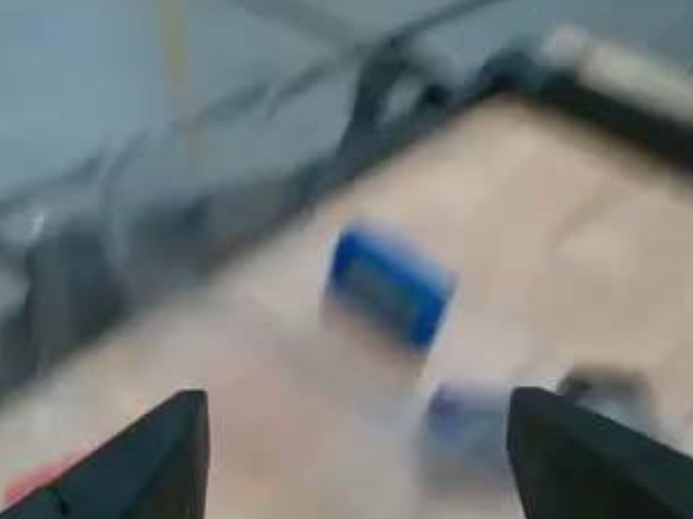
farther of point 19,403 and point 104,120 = point 104,120
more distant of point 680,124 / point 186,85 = point 186,85
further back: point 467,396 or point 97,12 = point 97,12
